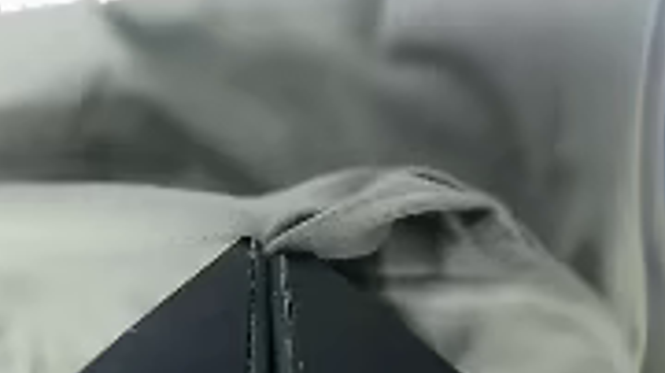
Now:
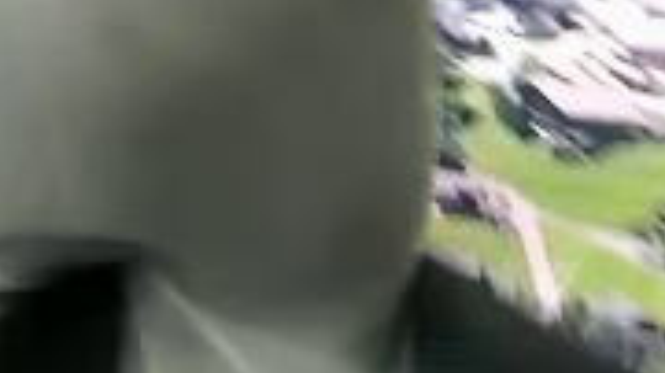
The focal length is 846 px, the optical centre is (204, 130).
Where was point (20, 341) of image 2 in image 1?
on the gripper
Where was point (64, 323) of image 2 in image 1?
on the gripper
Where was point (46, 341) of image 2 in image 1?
on the gripper
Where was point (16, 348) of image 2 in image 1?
on the gripper
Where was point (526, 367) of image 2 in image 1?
on the gripper
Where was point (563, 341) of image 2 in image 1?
on the gripper
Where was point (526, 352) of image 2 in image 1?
on the gripper
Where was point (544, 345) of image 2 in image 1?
on the gripper
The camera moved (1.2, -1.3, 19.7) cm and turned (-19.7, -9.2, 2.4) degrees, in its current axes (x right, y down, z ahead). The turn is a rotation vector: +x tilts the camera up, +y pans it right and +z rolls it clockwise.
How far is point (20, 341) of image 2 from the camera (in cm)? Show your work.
Same point in image 1: it moves with the camera, so can't triangulate
Estimated depth ≈ 11.3 cm
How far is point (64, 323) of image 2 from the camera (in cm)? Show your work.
Same point in image 1: it moves with the camera, so can't triangulate
Estimated depth ≈ 12.1 cm
